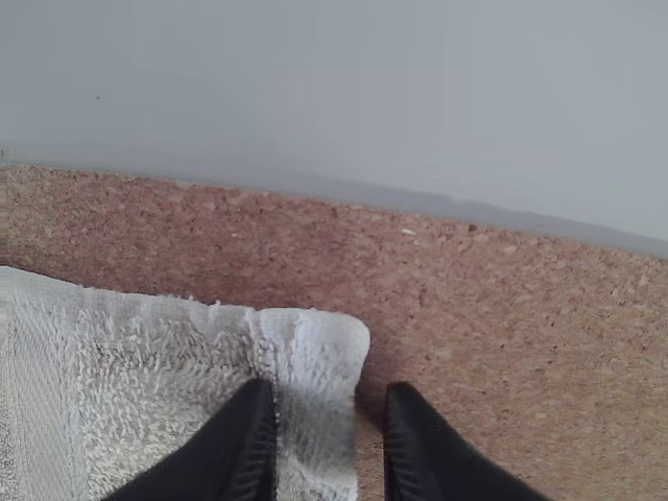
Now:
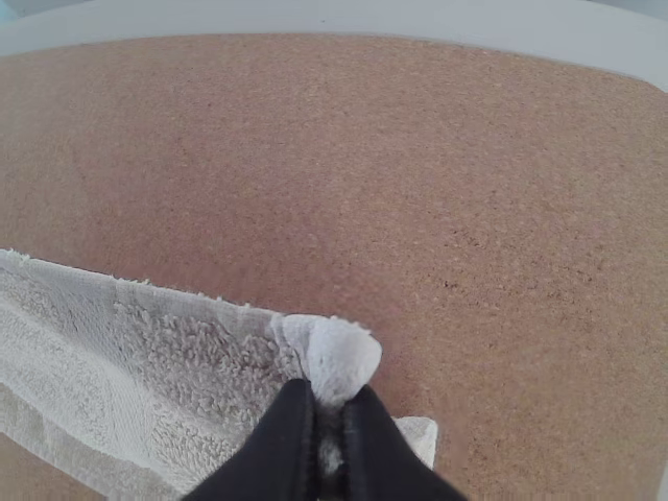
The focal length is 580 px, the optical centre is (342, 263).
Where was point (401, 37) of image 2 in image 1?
[162, 158]
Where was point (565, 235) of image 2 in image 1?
out of view
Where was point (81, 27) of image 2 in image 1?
out of view
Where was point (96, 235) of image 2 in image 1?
out of view
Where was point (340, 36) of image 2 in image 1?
[25, 171]
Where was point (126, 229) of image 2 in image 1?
out of view
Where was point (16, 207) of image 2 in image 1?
out of view
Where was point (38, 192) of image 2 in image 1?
out of view
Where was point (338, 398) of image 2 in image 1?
moved
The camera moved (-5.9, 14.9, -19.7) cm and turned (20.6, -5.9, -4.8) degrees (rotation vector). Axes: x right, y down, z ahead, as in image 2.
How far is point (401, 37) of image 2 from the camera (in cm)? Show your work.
Match in image 1: (162, 158)
Lens distortion: too large to triangulate
Depth by eye ≈ 31.1 cm
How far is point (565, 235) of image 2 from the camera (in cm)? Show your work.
Match in image 1: out of view, so can't triangulate
Depth by eye ≈ 25.8 cm
